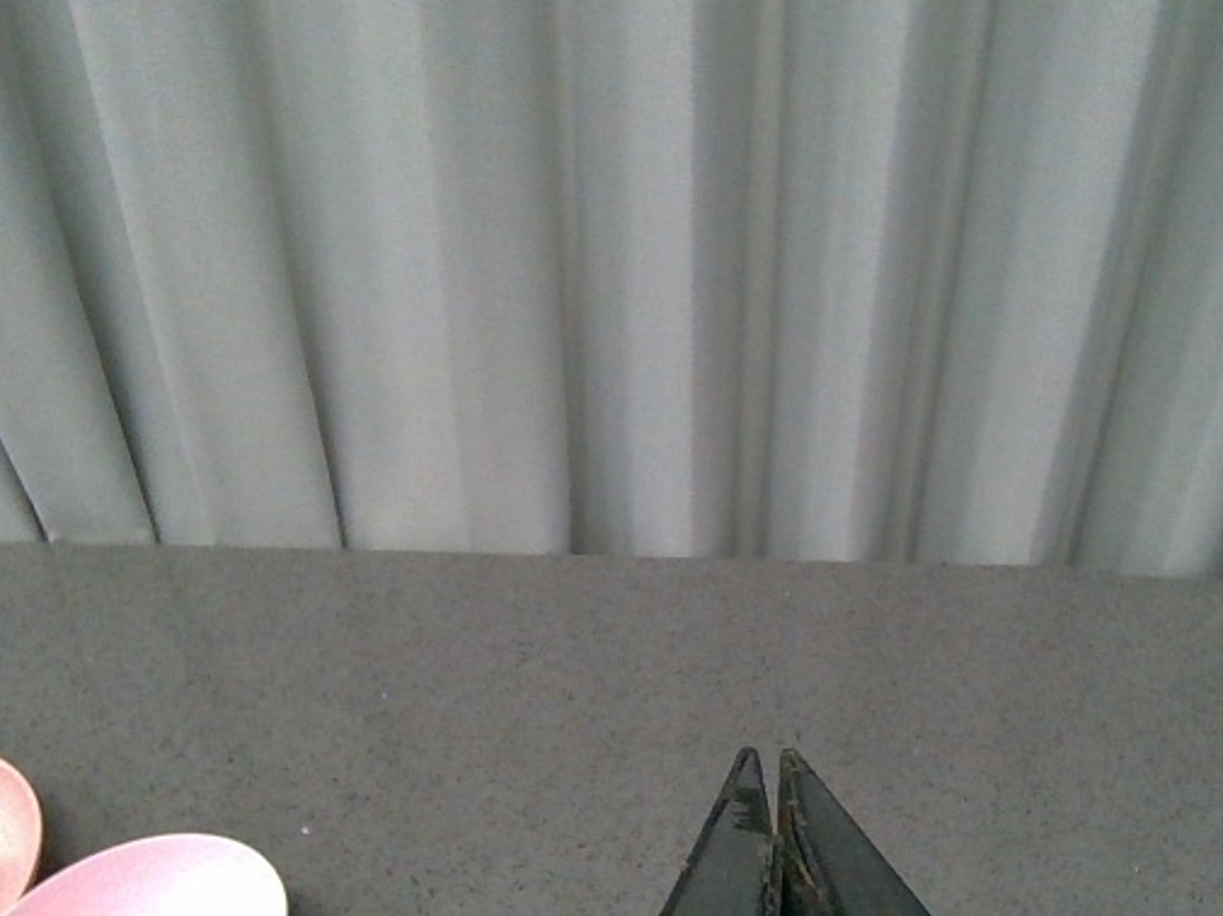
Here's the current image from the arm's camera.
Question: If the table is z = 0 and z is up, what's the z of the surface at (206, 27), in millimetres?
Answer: roughly 354 mm

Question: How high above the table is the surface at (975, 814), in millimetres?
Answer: roughly 0 mm

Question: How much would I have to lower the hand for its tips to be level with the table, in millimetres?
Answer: roughly 298 mm

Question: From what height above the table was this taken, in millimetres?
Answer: roughly 368 mm

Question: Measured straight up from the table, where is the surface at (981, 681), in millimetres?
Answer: roughly 0 mm

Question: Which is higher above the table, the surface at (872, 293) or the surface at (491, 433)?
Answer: the surface at (872, 293)

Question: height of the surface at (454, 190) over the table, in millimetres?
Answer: roughly 265 mm

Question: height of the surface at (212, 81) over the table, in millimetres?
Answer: roughly 326 mm

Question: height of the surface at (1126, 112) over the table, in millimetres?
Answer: roughly 312 mm

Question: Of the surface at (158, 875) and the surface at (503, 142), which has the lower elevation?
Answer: the surface at (158, 875)

